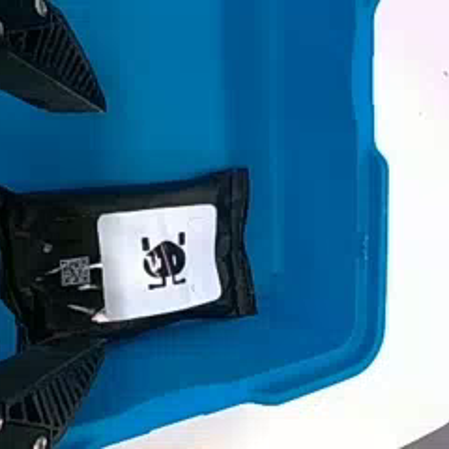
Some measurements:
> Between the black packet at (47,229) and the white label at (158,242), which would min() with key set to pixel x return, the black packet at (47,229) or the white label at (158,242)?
the black packet
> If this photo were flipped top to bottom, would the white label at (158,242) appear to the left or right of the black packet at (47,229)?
right
